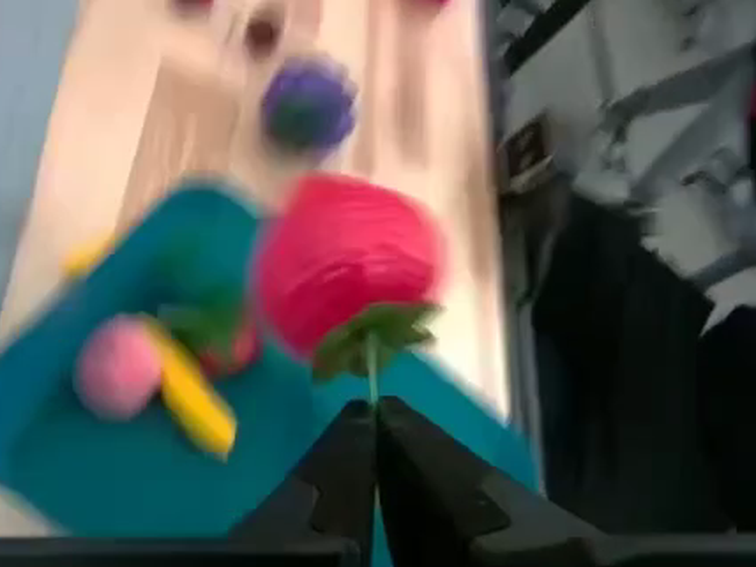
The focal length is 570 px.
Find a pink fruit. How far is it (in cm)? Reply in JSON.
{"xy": [119, 361], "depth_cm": 21.4}
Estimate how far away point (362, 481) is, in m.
0.072
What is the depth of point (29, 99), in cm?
26.1
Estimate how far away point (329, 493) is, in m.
0.068
